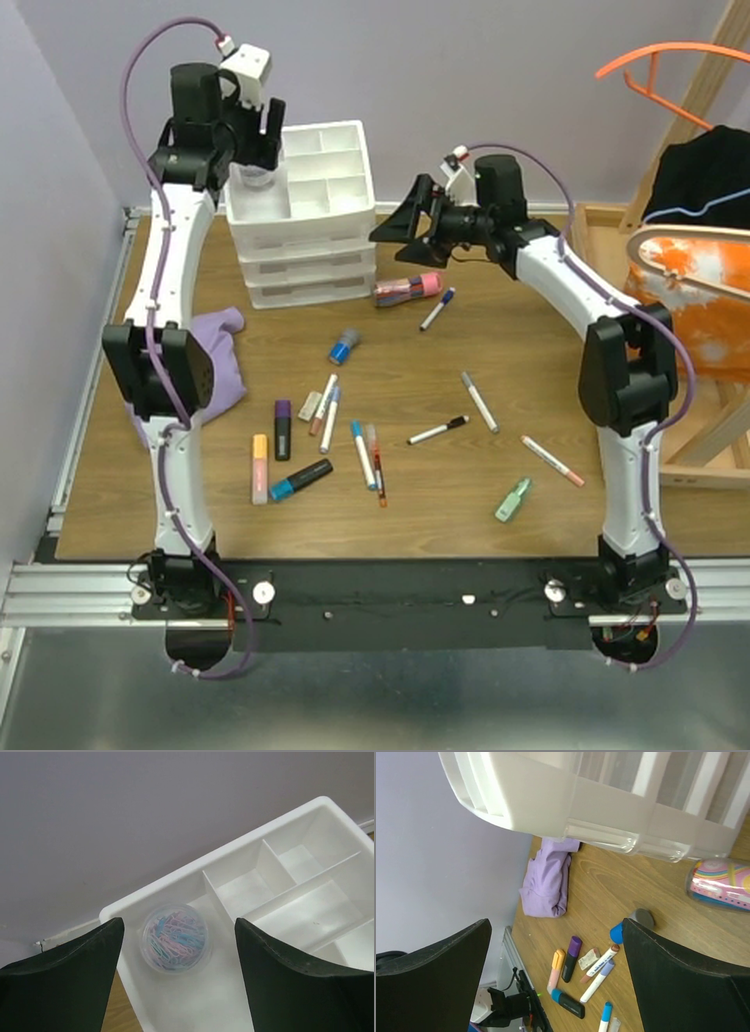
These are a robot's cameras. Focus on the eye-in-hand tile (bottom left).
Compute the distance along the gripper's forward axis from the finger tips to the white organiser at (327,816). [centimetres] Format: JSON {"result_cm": 10.8}
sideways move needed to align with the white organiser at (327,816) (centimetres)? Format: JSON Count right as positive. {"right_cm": 13.4}
